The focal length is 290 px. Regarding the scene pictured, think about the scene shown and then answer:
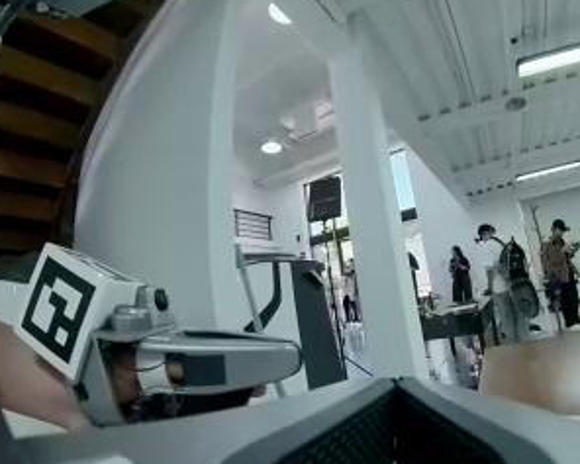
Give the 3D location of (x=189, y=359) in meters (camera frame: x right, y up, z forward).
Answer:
(-0.063, -0.074, 0.177)

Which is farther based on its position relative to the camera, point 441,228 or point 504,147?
point 441,228

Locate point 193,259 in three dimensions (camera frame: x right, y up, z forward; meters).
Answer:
(-0.305, -0.084, 0.967)

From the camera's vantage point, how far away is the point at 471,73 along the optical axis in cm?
215.8

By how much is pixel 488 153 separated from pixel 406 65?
2.467 m

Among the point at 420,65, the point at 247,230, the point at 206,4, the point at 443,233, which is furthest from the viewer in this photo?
the point at 247,230

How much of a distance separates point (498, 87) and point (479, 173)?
202.6 cm

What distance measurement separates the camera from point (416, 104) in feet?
8.912

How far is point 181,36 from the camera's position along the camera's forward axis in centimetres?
137.2

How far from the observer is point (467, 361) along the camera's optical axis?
1.767 metres

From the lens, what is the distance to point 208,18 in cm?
122.7

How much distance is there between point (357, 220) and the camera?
155.6 centimetres

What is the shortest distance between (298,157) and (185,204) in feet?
21.191

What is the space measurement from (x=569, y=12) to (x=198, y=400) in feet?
9.620

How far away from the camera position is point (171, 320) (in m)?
0.242

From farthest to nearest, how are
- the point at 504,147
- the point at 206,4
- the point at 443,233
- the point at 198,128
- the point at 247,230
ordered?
the point at 247,230, the point at 443,233, the point at 504,147, the point at 206,4, the point at 198,128

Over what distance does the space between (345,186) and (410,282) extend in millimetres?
643

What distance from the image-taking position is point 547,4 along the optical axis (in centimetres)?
127.6

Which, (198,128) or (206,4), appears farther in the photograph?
(206,4)

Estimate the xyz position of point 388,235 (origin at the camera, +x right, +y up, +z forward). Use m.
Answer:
(0.487, -0.020, 1.423)

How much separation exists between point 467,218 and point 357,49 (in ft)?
12.471

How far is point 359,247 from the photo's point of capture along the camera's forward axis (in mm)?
1528

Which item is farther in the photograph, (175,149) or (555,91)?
(555,91)
